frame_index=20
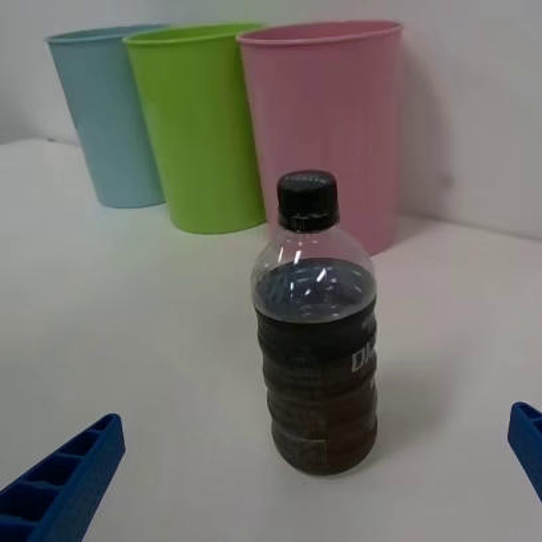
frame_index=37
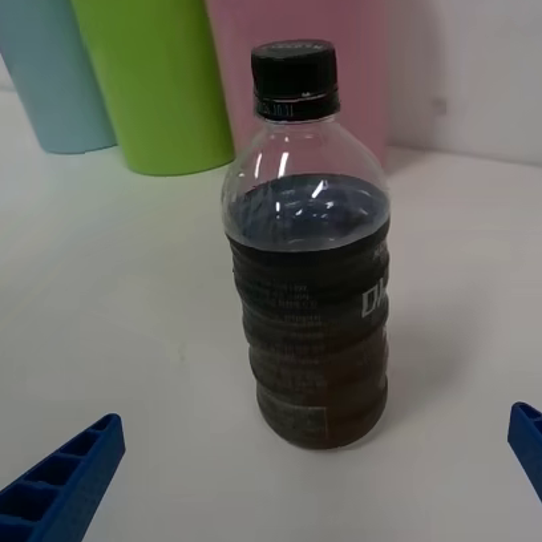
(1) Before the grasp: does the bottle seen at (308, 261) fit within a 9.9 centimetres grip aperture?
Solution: yes
